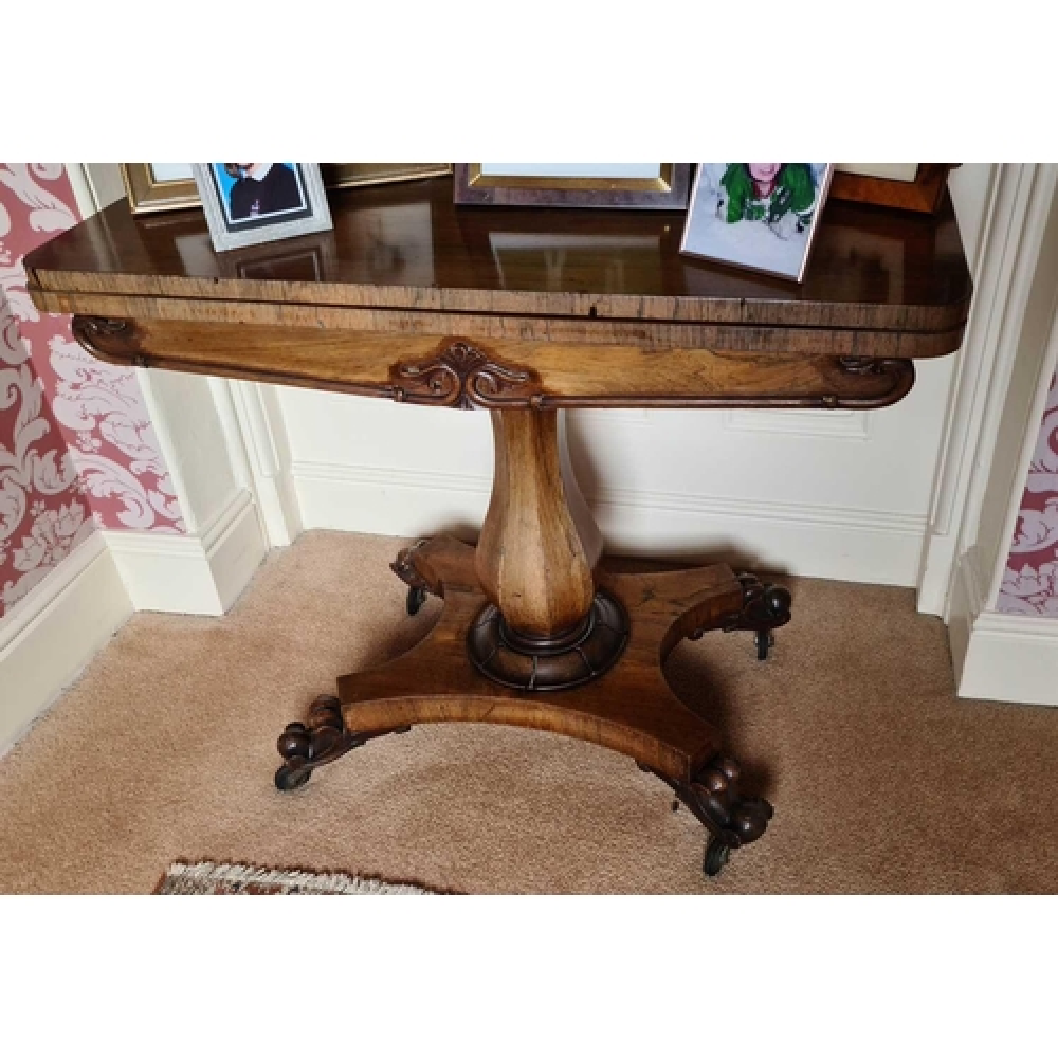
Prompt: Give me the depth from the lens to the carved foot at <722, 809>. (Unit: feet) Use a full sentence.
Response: The range from the camera to the carved foot at <722, 809> is 6.0 ft.

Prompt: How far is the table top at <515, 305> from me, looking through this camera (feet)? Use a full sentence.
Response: Measured from the camera, the table top at <515, 305> is 5.1 ft away.

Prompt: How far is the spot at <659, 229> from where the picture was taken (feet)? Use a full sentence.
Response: In camera coordinates, the spot at <659, 229> has a depth of 5.4 ft.

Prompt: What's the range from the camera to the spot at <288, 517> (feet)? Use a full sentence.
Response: The distance from the camera to the spot at <288, 517> is 7.9 ft.

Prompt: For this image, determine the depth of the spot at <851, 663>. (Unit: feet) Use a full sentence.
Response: The camera is separated from the spot at <851, 663> by 6.9 ft.

